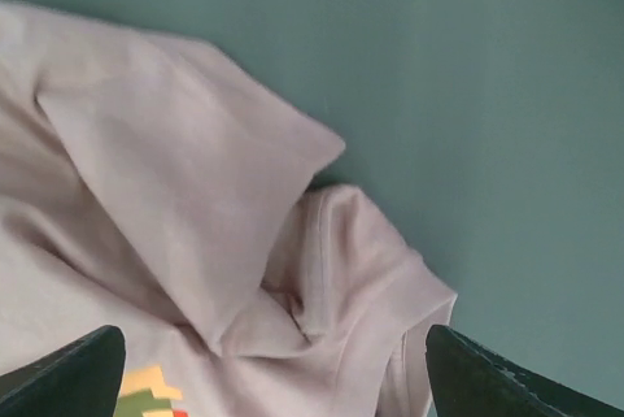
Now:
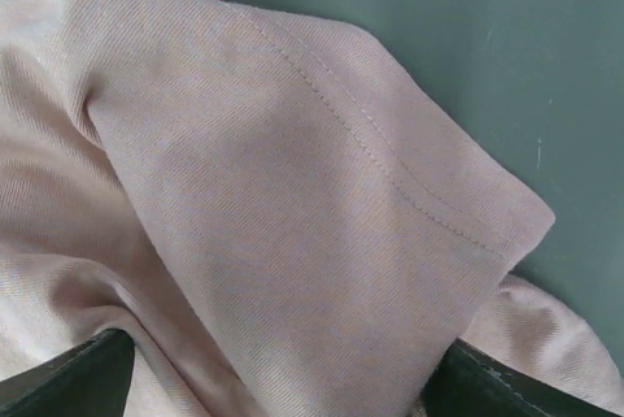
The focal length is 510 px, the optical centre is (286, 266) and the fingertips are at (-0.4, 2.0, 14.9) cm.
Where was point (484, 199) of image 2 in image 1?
[297, 136]
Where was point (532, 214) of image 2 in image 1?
[329, 142]
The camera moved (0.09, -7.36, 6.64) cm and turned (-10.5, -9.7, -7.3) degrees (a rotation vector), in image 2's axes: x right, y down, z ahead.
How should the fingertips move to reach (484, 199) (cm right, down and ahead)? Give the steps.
Same point in image 1: (297, 136)
Lens distortion: small
Without the rotation = (297, 136) rotated by (10.5, 9.7, 7.3) degrees = (413, 35)
Disparity in y = 35 - 199 = -164 px
Pixels from centre = 35 - 266 = -231 px
Depth = (focal length * move down - pixels from centre * move ahead) / disparity = (510 * (-7.36) - (-231) * 6.64) / (-164) = (-3753.6 - (-1533.84)) / (-164) = -2219.76 / (-164) = 13.5 cm
Right of the camera = (x - centre x) * depth / focal length = (484 - 286) * 13.5 / 510 = 5.2 cm
Down from the camera = (y - centre y) * depth / focal length = (199 - 266) * 13.5 / 510 = -1.8 cm
Offset = (right, down, depth) - fingertips = (5.2, -1.8, 13.5) - (-0.4, 2.0, 14.9) = (5.6, -3.8, -1.4) cm
Between the fingers? no
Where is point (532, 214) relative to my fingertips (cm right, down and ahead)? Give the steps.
Same point in image 1: (329, 142)
Lens distortion: small
Without the rotation = (329, 142) rotated by (10.5, 9.7, 7.3) degrees = (447, 44)
Disparity in y = 44 - 214 = -170 px
Pixels from centre = 44 - 266 = -222 px
Depth = (focal length * move down - pixels from centre * move ahead) / disparity = (510 * (-7.36) - (-222) * 6.64) / (-170) = (-3753.6 - (-1474.08)) / (-170) = -2279.52 / (-170) = 13.4 cm
Right of the camera = (x - centre x) * depth / focal length = (532 - 286) * 13.4 / 510 = 6.5 cm
Down from the camera = (y - centre y) * depth / focal length = (214 - 266) * 13.4 / 510 = -1.4 cm
Offset = (right, down, depth) - fingertips = (6.5, -1.4, 13.4) - (-0.4, 2.0, 14.9) = (6.9, -3.4, -1.5) cm
Between the fingers? no
